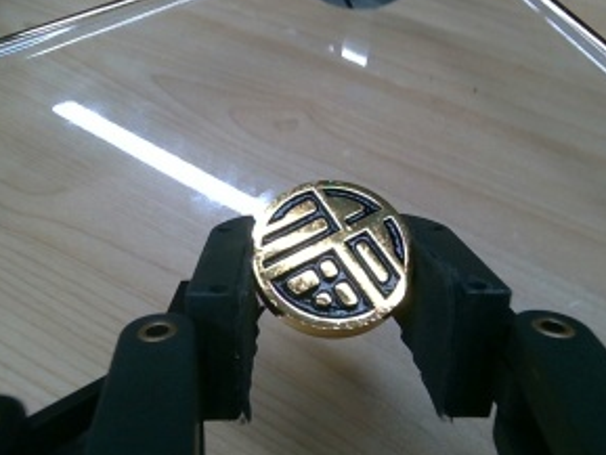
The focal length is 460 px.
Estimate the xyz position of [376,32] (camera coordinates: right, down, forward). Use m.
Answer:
(0.033, -0.087, 0.202)

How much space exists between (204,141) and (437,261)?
0.116 m

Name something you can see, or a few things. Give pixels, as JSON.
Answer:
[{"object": "glass lid", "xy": [160, 93]}]

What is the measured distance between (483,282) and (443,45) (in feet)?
0.509

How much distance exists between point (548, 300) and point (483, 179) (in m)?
0.047

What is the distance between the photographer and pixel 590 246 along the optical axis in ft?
0.500

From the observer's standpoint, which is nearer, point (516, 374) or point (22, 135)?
point (516, 374)

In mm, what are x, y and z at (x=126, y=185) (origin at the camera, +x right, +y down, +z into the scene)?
(-64, -15, 163)

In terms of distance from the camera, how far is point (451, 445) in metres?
0.124

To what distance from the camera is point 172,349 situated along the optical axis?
0.208 feet

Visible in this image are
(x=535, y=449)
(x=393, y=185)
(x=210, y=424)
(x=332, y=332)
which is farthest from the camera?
(x=393, y=185)

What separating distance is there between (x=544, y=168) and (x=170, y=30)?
6.53 inches

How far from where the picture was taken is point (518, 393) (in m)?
0.068

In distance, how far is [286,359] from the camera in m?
0.134

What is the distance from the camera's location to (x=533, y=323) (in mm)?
70

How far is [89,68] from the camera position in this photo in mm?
191

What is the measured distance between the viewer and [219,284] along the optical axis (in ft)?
0.243
